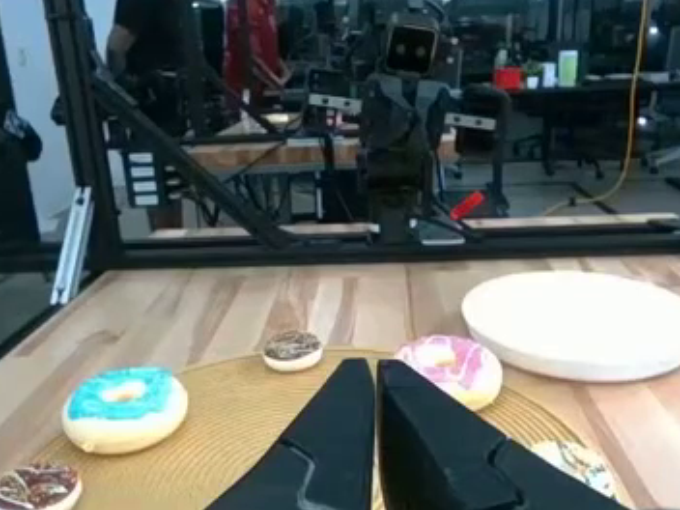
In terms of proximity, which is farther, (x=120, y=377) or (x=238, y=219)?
(x=238, y=219)

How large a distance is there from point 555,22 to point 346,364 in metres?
4.850

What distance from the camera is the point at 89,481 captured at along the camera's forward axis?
374 mm

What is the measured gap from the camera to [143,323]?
616 millimetres

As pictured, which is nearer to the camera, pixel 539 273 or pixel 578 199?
pixel 539 273

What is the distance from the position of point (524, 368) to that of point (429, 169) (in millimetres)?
315

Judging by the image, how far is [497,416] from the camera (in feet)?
1.414

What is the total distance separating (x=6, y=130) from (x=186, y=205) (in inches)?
49.99

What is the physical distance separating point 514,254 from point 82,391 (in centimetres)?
51.7

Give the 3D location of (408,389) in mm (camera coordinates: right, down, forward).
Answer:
(10, 20, 91)

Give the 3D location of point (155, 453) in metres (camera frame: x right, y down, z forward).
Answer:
(-0.121, 0.130, 0.404)

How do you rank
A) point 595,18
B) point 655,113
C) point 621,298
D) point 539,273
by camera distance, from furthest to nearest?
point 655,113, point 595,18, point 539,273, point 621,298

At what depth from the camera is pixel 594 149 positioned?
4.870 metres

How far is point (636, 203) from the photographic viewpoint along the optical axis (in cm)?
426.2

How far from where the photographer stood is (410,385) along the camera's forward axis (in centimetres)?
9.3

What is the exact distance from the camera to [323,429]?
0.076m

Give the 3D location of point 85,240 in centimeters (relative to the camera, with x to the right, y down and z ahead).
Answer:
(-29.9, -1.7, 73.3)

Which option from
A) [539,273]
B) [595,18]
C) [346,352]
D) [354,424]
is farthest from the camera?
[595,18]

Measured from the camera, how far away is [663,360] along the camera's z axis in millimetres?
468

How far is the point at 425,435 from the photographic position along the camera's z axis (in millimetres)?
76

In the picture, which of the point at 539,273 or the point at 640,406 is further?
the point at 539,273

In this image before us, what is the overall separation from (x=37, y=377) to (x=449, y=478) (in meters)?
0.529

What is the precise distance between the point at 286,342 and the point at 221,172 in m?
1.301
